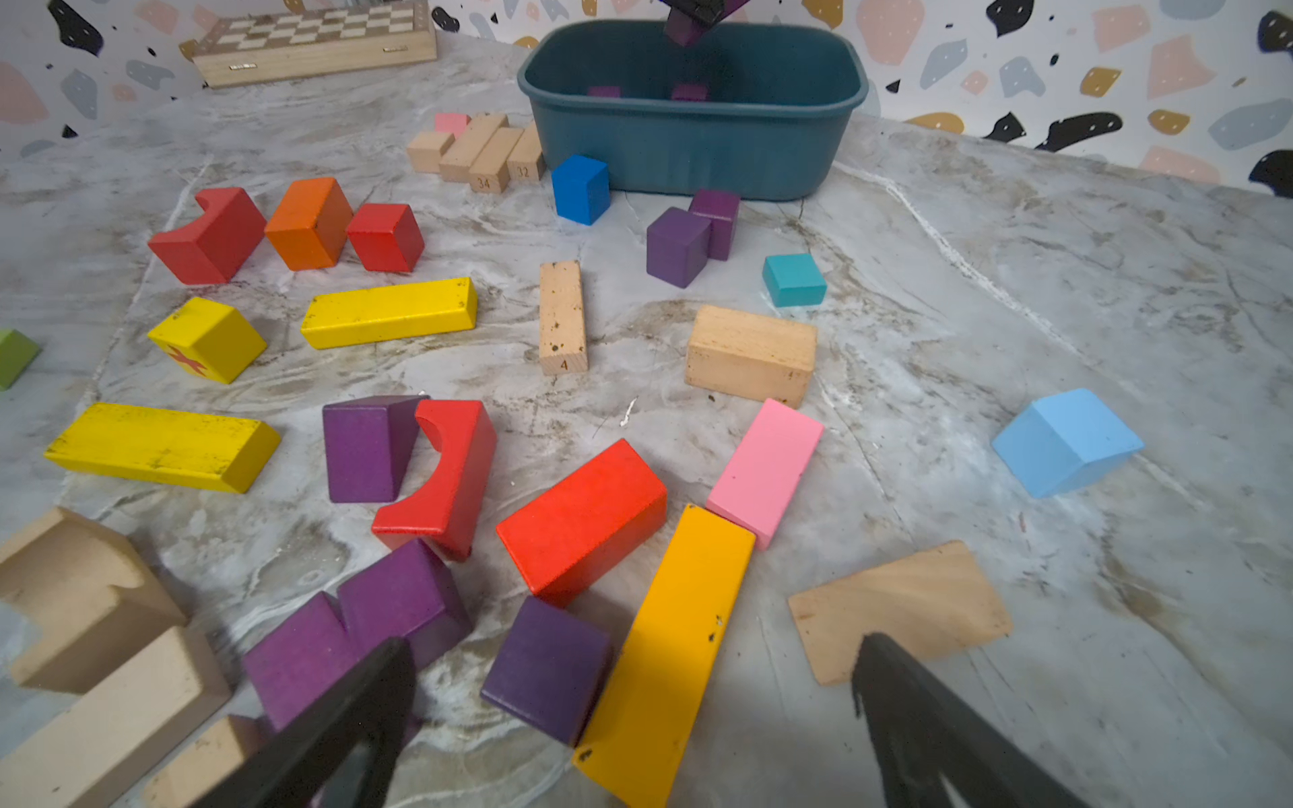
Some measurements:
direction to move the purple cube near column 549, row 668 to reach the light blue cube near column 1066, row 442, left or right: right
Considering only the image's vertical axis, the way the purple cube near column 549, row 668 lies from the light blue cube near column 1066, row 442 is down.
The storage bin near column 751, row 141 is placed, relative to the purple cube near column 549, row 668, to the right in this shot.
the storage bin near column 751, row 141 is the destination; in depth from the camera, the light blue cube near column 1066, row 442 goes farther
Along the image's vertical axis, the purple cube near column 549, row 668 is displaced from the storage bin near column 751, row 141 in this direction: down.
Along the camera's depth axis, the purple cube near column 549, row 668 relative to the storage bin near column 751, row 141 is closer.
